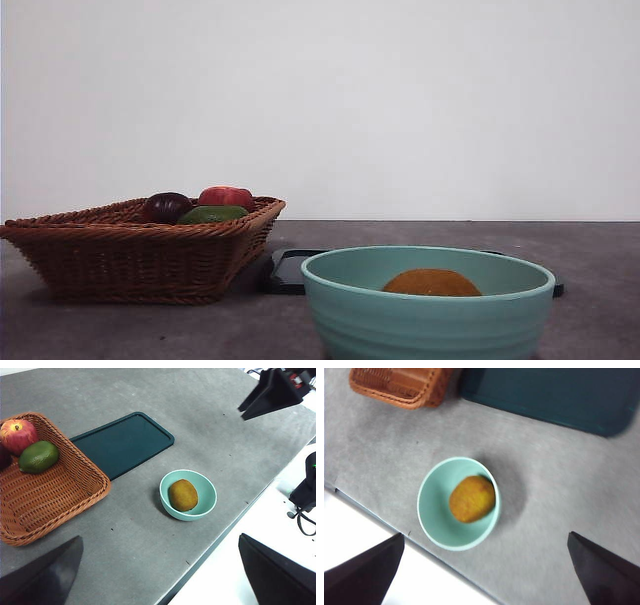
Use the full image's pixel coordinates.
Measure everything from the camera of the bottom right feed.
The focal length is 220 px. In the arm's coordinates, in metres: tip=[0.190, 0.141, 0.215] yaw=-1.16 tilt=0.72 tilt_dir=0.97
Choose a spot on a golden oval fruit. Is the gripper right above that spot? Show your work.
Golden oval fruit: at (472, 499)
Where the gripper would land: (546, 537)
Gap right in the image ~ -0.085 m
Gap up in the image ~ 0.048 m
Image right, in the arm's axes = (cos(yaw), sin(yaw)) = (cos(-1.16), sin(-1.16)) = (0.399, -0.917)
Image up, in the arm's axes = (-sin(yaw), cos(yaw)) = (0.917, 0.399)
Move = gap right * image right + gap up * image up = -0.085 * (0.399, -0.917) + 0.048 * (0.917, 0.399) = (0.010, 0.097) m
Target = tip + move = (0.190, 0.141) + (0.010, 0.097) = (0.200, 0.238) m
Length of the move = sqrt(0.010**2 + 0.097**2) = 0.098 m
Lined up (within 0.02 m)? 0.098 >= 0.02, so no
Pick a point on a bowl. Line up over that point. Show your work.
Bowl: at (430, 516)
Where the gripper would land: (546, 537)
Gap right in the image ~ -0.152 m
Gap up in the image ~ 0.028 m
Image right, in the arm's axes = (cos(yaw), sin(yaw)) = (cos(-1.16), sin(-1.16)) = (0.399, -0.917)
Image up, in the arm's axes = (-sin(yaw), cos(yaw)) = (0.917, 0.399)
Move = gap right * image right + gap up * image up = -0.152 * (0.399, -0.917) + 0.028 * (0.917, 0.399) = (-0.035, 0.151) m
Target = tip + move = (0.190, 0.141) + (-0.035, 0.151) = (0.155, 0.292) m
Length of the move = sqrt((-0.035)**2 + 0.151**2) = 0.155 m
Lined up to begin with (within 0.02 m)? 0.155 >= 0.02, so no
